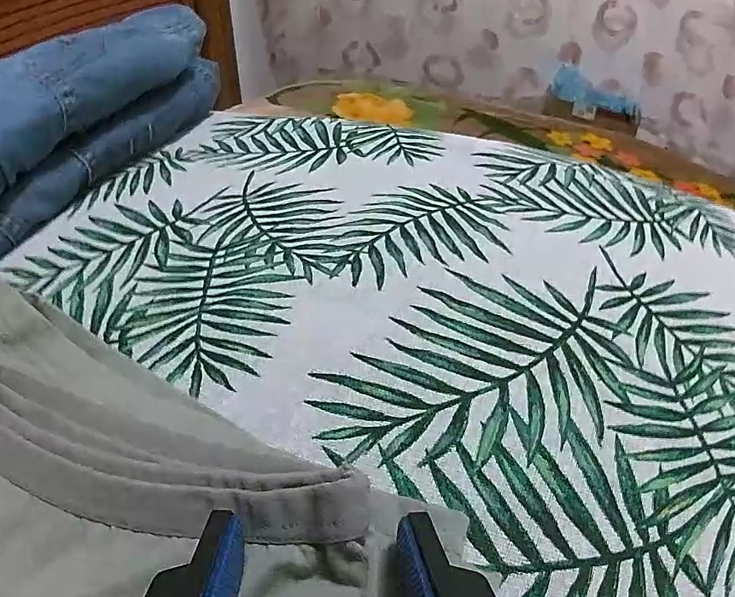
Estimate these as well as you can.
point (602, 160) z distance from camera = 115.3 centimeters
estimated depth of point (546, 160) = 34.9 centimeters
point (343, 241) z distance from camera = 26.4 centimeters
depth at point (524, 275) = 24.2 centimeters
3D distance between point (602, 160) and point (524, 275) = 107.5 centimeters
straight-line distance point (343, 241) to point (586, 505) = 16.6 centimeters
larger camera distance point (434, 163) or point (586, 505) = point (434, 163)
sensor-to-point (533, 348) distance = 20.3 centimeters
